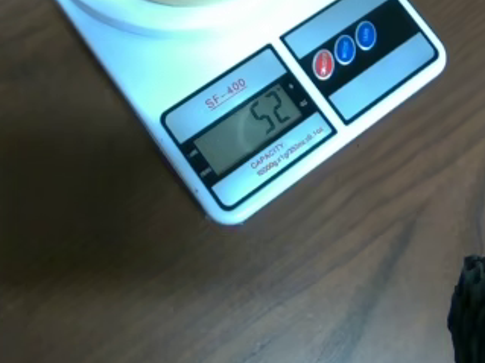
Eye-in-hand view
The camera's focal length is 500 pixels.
Give me a length estimate for the display seen at (268, 114). (in millimeters)
51 mm
Give your best guess for how wide the display seen at (268, 114) is. (in millimeters)
20 mm
camera to the display seen at (268, 114) distance pls
(in millimeters)
239 mm
